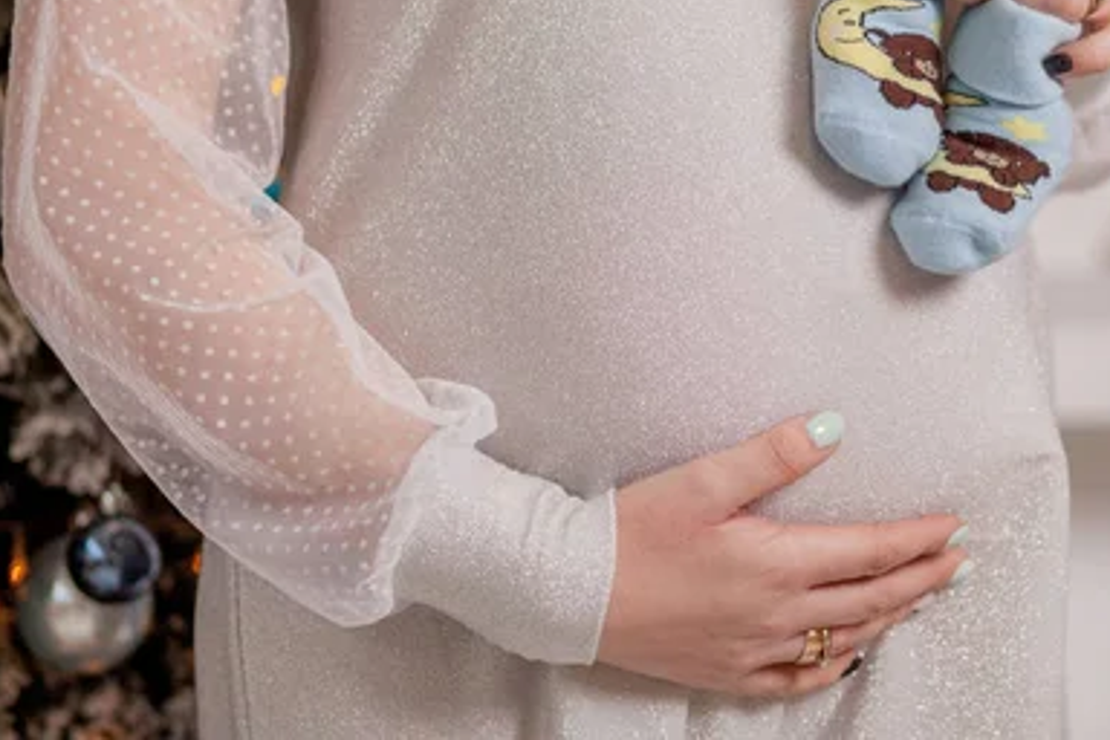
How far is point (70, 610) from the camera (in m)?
1.48
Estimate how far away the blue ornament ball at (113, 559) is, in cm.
143.9
